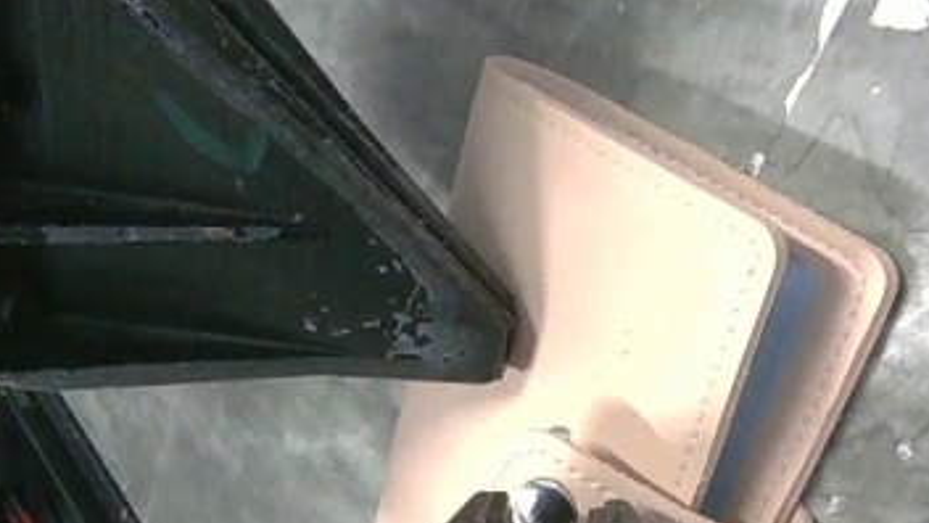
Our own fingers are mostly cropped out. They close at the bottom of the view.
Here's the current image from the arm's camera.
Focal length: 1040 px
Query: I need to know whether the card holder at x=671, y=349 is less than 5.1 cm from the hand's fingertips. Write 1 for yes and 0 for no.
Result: 1
